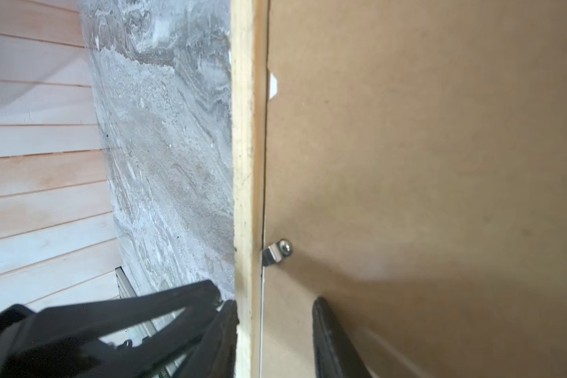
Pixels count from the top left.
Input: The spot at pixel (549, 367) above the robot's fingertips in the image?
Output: No.
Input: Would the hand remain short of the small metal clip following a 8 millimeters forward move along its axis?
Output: yes
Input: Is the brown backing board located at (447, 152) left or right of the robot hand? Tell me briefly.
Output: For the brown backing board located at (447, 152), it's right.
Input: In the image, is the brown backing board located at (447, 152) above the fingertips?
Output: Yes.
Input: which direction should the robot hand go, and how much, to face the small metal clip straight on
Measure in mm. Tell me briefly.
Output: 3 millimeters right and 11 millimeters up, roughly.
